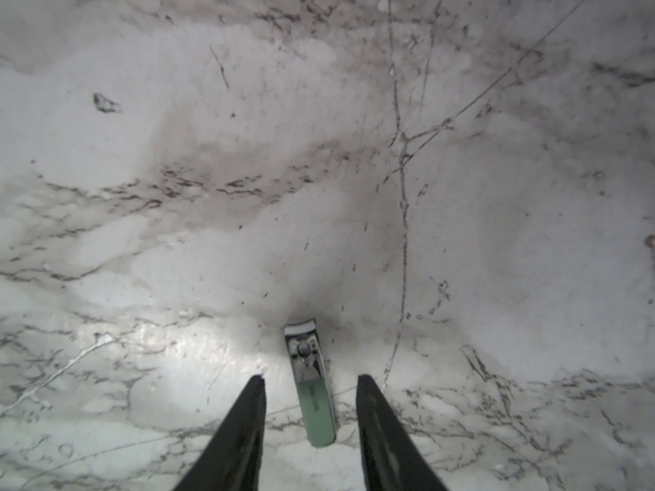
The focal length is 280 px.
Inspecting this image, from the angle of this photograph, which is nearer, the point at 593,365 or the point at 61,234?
the point at 61,234

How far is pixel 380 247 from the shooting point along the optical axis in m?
0.110

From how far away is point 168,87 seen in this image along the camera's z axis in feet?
0.289

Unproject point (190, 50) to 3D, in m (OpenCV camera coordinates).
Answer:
(-0.045, -0.060, 0.087)

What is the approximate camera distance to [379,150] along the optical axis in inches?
4.01

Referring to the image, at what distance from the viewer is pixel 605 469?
149 millimetres

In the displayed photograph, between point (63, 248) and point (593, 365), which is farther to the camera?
point (593, 365)

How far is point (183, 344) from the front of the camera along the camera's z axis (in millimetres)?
106

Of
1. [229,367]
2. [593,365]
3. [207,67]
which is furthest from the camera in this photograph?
[593,365]

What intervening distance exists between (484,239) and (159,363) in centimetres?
13.8

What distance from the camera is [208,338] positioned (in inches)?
4.23

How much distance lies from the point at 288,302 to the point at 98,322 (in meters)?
0.072

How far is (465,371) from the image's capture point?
0.126 meters

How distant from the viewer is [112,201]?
9.3cm

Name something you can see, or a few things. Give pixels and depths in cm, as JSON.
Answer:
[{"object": "white marble-print desk", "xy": [185, 170], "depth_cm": 9.4}, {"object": "small silver-and-mint metal nail clipper", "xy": [310, 385], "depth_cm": 10.6}]

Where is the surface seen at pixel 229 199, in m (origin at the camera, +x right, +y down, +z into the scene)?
(-0.036, -0.016, 0.098)

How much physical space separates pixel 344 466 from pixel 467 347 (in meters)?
0.075

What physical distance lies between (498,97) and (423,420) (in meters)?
0.129
